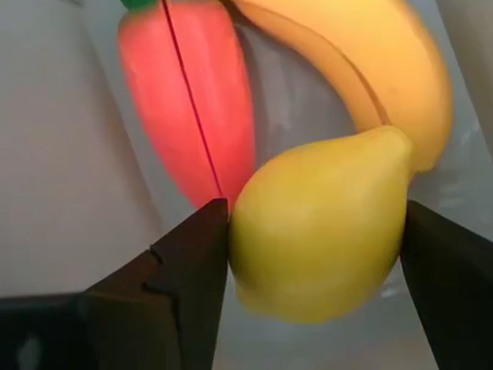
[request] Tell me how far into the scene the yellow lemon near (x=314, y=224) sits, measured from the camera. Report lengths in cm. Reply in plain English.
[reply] The depth of the yellow lemon near (x=314, y=224) is 8.2 cm.
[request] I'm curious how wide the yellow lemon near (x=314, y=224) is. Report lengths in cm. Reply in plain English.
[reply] To fit around the yellow lemon near (x=314, y=224), the fingers should spread 3.9 cm.
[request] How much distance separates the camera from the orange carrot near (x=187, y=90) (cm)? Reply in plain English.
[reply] The orange carrot near (x=187, y=90) appears at a camera distance of 11.1 cm.
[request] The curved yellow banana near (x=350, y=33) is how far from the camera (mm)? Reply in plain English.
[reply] The curved yellow banana near (x=350, y=33) lies at roughly 107 mm from the camera.
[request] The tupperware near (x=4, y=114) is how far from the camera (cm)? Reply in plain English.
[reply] From where the picture was taken, the tupperware near (x=4, y=114) is about 9.6 cm away.
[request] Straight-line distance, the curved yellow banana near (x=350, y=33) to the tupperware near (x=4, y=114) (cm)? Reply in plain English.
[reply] The curved yellow banana near (x=350, y=33) and the tupperware near (x=4, y=114) sit about 9.0 cm from each other.
